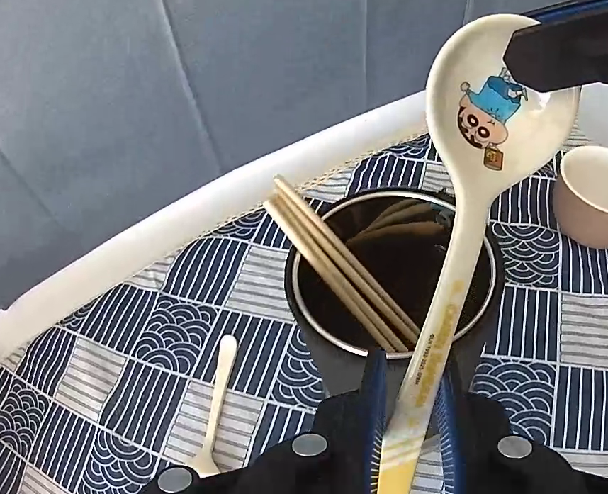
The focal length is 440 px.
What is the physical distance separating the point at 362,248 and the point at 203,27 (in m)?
0.277

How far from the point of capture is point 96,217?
18.10 inches

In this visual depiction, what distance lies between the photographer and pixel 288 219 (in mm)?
212

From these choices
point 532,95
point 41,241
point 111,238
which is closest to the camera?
point 532,95

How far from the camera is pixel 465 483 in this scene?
0.068 metres

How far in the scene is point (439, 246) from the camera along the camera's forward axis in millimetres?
249

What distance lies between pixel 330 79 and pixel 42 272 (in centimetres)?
41.3

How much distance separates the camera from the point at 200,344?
38.6 centimetres

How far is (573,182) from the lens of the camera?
0.362 meters

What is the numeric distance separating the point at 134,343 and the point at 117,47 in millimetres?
275

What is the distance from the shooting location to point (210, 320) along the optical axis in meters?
0.401

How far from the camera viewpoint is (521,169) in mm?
107

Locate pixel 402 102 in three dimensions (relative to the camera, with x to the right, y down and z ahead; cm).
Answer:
(12.5, -19.3, 54.6)

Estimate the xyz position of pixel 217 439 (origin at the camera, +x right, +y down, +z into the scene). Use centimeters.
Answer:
(-7.6, 15.3, 32.6)

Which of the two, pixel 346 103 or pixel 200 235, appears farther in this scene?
pixel 346 103

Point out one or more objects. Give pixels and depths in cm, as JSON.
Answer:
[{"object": "chopsticks", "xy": [339, 261], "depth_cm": 21.2}, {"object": "small spoon", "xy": [218, 403], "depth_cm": 34.1}, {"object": "beige cup", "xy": [580, 219], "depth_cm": 33.7}, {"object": "black holder", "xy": [290, 283], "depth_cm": 21.1}, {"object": "big spoon", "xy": [466, 233], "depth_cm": 10.4}]

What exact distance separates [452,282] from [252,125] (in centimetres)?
41.2

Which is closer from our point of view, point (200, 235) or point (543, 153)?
point (543, 153)
